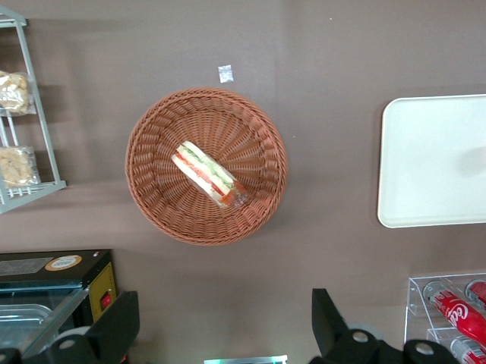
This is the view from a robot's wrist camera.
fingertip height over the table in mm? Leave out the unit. 441
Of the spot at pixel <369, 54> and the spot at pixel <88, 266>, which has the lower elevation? spot at pixel <369, 54>
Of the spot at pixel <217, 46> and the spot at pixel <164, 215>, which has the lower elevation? spot at pixel <217, 46>
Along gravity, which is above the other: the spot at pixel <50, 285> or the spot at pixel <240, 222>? spot at pixel <50, 285>
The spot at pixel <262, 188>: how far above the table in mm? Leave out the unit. 23
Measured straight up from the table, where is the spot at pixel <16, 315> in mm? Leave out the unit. 128
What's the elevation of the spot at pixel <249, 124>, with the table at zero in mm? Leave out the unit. 19
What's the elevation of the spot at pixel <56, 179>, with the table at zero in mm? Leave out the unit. 18
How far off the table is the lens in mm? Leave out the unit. 588
